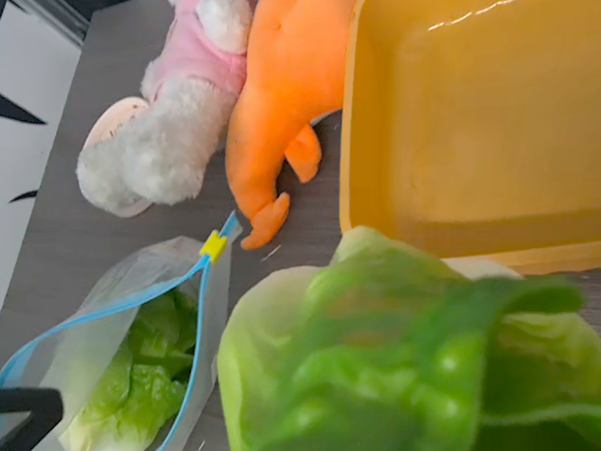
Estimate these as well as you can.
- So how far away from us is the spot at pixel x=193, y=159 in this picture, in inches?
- 17.8 inches
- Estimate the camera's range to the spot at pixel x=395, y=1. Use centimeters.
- 45.3 centimeters
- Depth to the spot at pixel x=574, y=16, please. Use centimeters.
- 41.6 centimeters
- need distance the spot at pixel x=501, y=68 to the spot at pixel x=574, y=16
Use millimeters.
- 56 millimeters
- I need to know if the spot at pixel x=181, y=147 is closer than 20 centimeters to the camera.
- no
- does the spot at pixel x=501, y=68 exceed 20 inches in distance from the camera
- no
